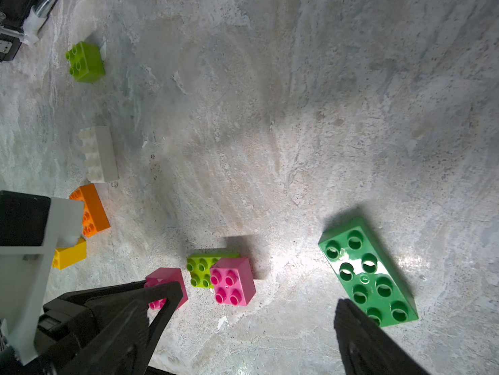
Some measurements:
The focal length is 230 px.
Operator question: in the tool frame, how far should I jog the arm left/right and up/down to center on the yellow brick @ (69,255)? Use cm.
Left: 25.8 cm / down: 15.8 cm.
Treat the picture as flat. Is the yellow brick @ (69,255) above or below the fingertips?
Above.
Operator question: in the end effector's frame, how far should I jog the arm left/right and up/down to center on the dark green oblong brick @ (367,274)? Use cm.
Right: 8.5 cm / down: 3.0 cm.
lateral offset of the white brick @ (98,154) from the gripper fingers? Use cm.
Left: 17.0 cm.
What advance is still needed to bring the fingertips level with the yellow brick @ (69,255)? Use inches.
7.8 in.
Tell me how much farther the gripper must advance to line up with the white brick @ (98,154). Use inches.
7.7 in.
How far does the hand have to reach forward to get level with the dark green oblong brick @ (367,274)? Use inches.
1.9 in.
